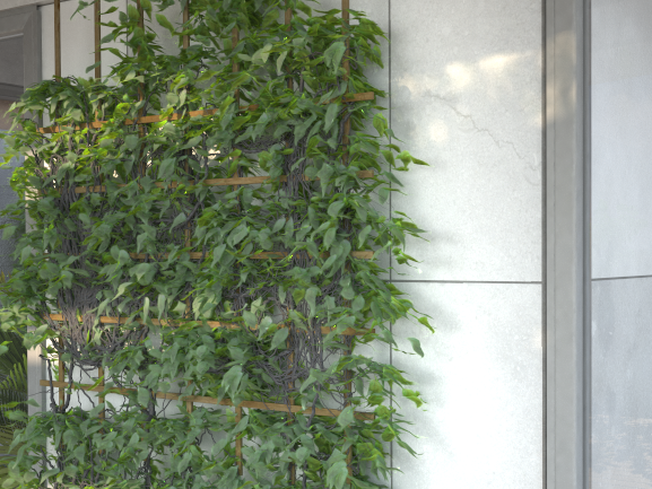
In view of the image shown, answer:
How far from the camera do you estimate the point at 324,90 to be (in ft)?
9.07

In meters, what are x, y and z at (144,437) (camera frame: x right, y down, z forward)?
(-0.54, 0.58, 3.04)

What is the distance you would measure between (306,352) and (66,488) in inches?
45.2

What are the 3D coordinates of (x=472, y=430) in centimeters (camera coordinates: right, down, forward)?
(39, 50, 263)

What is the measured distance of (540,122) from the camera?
251cm

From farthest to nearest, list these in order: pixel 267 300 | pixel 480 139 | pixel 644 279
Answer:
pixel 267 300 > pixel 480 139 > pixel 644 279

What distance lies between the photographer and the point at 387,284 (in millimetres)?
2714

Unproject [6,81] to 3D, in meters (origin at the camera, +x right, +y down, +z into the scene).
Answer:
(-1.18, -0.60, 3.90)

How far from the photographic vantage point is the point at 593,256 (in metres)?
2.44

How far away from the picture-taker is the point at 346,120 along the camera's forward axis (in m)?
2.71

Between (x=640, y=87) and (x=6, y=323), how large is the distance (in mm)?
2238

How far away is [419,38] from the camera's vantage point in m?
2.74

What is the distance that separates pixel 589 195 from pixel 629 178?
11 centimetres

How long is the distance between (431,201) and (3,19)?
197 cm

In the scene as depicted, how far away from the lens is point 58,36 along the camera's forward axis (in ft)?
11.4

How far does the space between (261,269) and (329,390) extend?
1.56ft

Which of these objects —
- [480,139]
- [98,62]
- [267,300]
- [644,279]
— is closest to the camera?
[644,279]

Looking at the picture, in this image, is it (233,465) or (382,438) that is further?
(233,465)

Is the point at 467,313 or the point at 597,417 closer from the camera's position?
the point at 597,417

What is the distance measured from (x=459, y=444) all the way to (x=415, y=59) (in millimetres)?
1054

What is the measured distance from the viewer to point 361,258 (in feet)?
8.77

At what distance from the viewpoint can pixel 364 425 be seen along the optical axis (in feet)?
8.80

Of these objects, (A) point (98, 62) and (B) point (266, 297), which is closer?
(B) point (266, 297)
